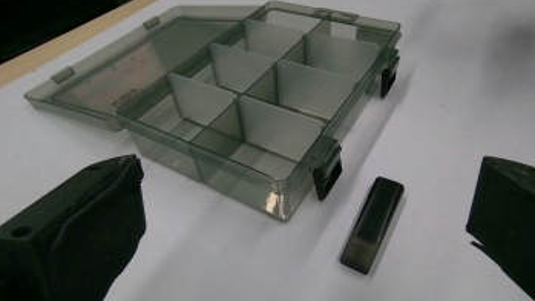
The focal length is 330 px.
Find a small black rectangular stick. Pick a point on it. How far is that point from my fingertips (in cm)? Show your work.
Where the fingertips would meet: pixel (313, 171), depth ≈ 11.2 cm
Small black rectangular stick: pixel (385, 192), depth ≈ 20.0 cm
Ahead = object depth - fingertip depth = 20.0 - 11.2 = 8.8 cm
Right of the fingertips ≈ 5.1 cm
Down from the fingertips ≈ 1.4 cm
Straight-line distance = sqrt(ahead^2 + right^2 + down^2) = sqrt(8.8^2 + 5.1^2 + 1.4^2) = 10.3 cm
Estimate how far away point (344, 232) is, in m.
0.193
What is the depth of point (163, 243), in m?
0.194
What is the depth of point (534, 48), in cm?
32.2
